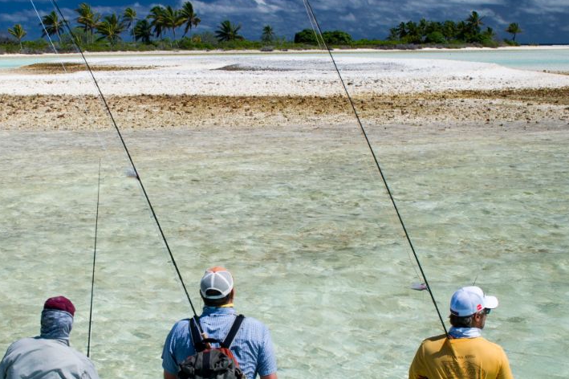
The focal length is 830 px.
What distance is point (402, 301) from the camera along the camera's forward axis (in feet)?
31.9

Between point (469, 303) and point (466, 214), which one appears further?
point (466, 214)

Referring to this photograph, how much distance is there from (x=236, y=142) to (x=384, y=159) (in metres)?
4.52

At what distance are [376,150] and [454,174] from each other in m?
2.92

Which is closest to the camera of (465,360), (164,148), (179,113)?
(465,360)

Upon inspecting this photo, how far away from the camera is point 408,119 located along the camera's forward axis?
26.7 meters

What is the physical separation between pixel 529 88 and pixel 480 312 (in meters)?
36.4

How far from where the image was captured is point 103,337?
27.6 feet

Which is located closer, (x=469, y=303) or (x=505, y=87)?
(x=469, y=303)

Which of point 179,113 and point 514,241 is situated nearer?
point 514,241

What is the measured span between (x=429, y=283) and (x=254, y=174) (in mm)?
7411

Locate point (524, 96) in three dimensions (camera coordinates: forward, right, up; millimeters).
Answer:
(35392, 9797, 3738)

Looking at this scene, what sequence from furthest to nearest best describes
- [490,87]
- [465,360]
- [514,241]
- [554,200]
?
[490,87] > [554,200] > [514,241] > [465,360]

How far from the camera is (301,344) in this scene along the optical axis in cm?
836

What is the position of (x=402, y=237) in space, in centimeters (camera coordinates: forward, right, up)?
(1242, 173, -72)

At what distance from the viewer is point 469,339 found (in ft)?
15.8

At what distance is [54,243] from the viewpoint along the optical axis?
38.5 feet

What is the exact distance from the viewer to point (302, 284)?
10.2 m

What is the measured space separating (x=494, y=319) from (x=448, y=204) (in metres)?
5.51

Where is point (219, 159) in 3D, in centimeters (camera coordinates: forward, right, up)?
(1897, -149, 67)

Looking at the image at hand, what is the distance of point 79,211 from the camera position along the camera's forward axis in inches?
539

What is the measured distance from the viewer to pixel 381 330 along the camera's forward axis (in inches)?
347

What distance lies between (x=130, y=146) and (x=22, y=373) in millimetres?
16152
